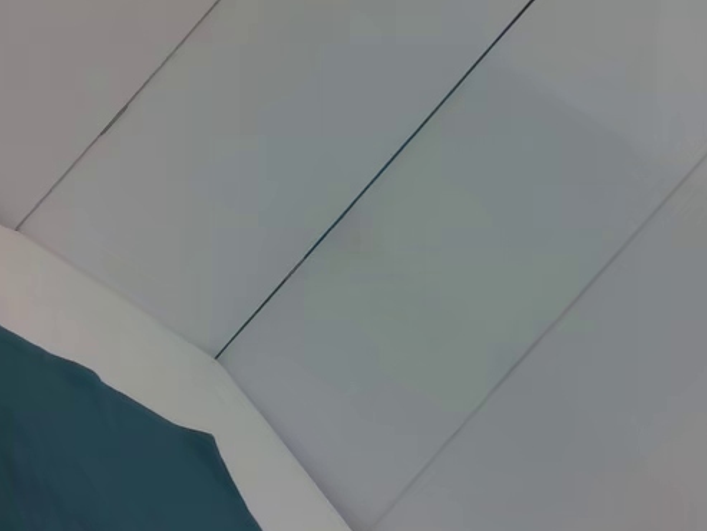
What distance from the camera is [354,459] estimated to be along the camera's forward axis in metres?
1.129

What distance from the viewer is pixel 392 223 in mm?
1261

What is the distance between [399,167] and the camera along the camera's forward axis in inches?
50.97

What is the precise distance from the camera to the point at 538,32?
1270 millimetres

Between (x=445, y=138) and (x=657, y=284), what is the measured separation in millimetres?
391

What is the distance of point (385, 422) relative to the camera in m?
1.131

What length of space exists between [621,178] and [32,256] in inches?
28.19

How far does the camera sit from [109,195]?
3.547ft

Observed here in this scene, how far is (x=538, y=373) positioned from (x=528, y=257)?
0.160 meters

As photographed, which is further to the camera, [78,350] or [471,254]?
[471,254]

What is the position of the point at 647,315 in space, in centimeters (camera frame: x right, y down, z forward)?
(33.9, 5.8, 101.7)

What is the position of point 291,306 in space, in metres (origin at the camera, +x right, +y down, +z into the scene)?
(-0.092, 0.061, 1.292)

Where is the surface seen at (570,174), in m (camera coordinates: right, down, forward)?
(0.281, -0.118, 1.151)

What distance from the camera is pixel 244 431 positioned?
1.066 metres

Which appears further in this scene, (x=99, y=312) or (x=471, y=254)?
(x=471, y=254)

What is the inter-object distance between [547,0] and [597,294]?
47.0 cm

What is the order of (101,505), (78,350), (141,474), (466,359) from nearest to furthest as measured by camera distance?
(101,505)
(141,474)
(78,350)
(466,359)

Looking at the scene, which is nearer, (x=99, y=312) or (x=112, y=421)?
(x=112, y=421)

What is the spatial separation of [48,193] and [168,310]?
0.259 m

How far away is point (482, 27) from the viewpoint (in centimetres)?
127.6

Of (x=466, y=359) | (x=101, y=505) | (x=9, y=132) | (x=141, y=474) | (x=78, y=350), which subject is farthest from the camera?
(x=466, y=359)

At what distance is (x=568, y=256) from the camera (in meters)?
1.102

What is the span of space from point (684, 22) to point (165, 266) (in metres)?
0.750
